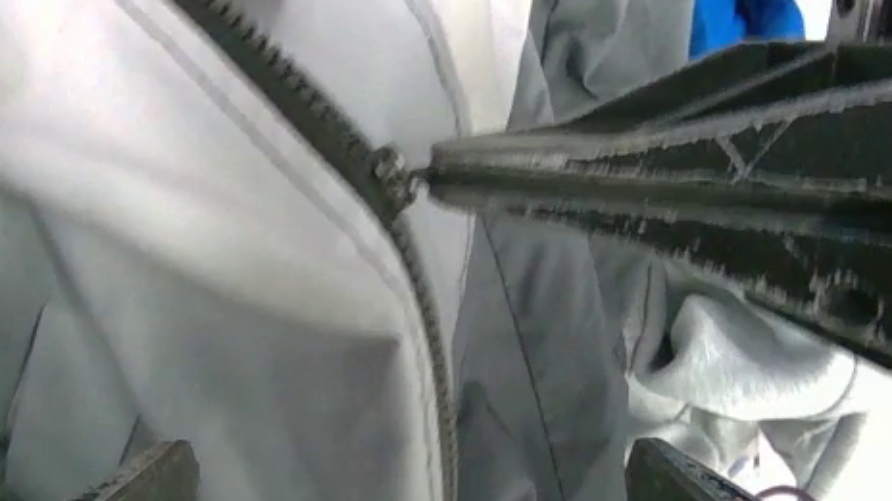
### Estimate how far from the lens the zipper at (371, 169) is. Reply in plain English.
15.4 cm from the camera.

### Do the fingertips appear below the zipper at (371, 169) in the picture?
Yes.

